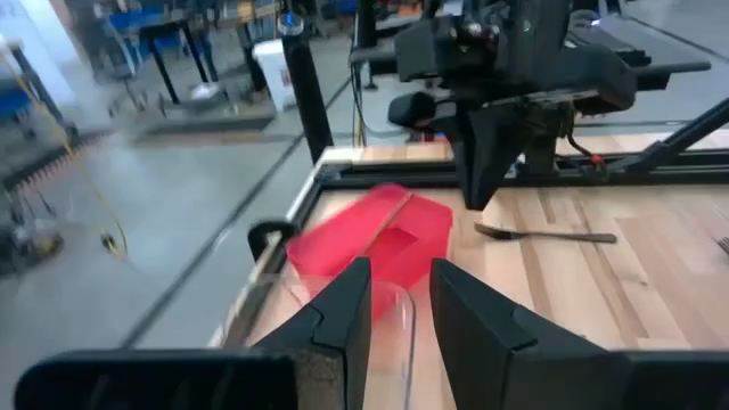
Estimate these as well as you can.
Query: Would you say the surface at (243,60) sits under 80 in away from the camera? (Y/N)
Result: N
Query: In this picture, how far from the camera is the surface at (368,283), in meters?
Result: roughly 0.088 m
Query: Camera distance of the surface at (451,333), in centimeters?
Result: roughly 8.5 cm
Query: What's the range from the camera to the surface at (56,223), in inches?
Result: roughly 96.1 in
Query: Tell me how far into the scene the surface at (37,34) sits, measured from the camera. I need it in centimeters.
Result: roughly 408.3 cm
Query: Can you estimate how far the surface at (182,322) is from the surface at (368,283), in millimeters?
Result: roughly 1741 mm
